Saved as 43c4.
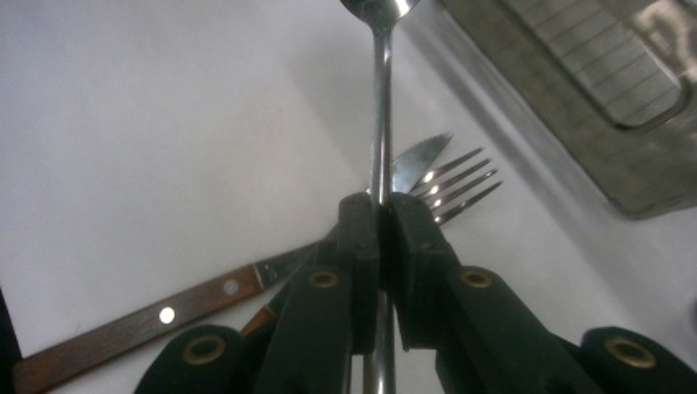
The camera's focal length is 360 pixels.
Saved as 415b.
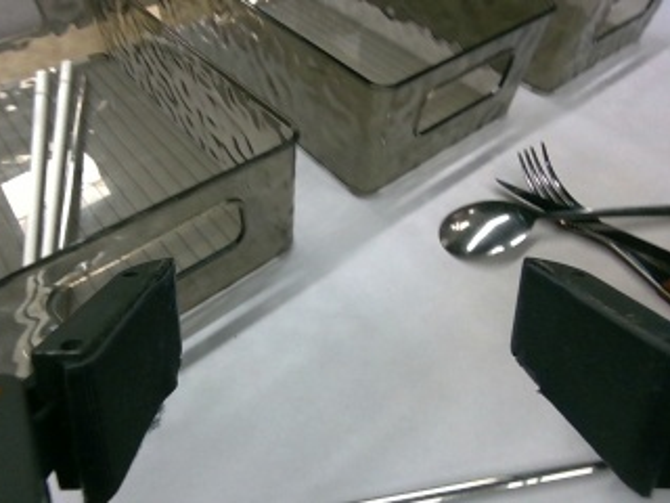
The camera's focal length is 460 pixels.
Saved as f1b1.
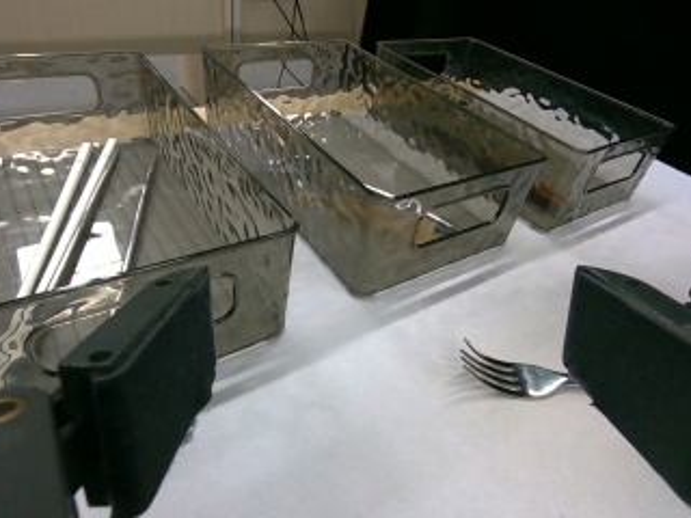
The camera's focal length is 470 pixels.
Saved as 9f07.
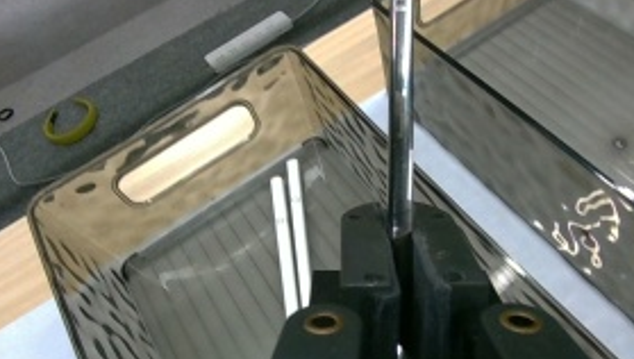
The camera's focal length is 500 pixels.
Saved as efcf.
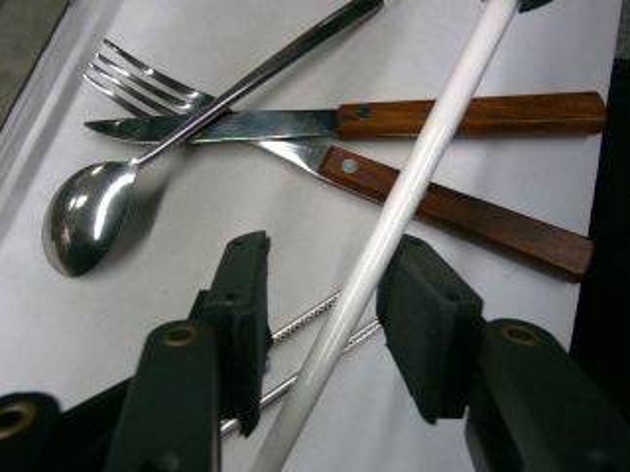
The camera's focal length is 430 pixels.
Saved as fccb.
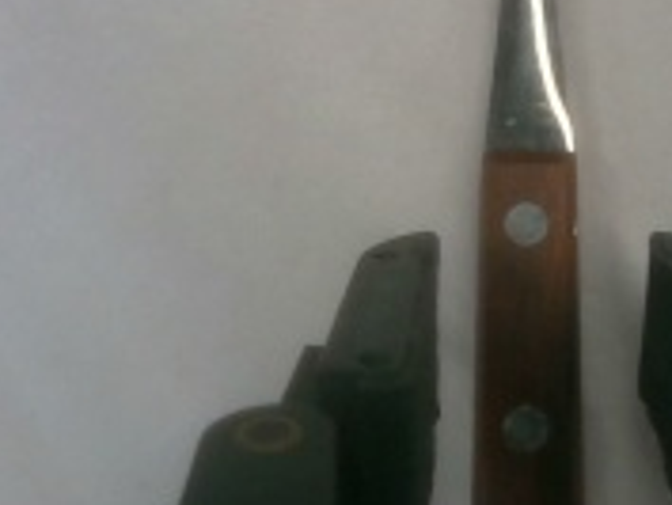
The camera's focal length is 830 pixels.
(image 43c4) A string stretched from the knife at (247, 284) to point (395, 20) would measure 10.9 centimetres.
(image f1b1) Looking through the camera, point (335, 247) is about 30.2 centimetres away.
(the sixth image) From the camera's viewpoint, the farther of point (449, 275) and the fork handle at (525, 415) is point (449, 275).
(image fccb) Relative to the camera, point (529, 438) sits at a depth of 8.9 centimetres.
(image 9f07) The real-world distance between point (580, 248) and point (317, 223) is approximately 14.0 centimetres.
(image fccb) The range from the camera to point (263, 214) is 13.0 centimetres.
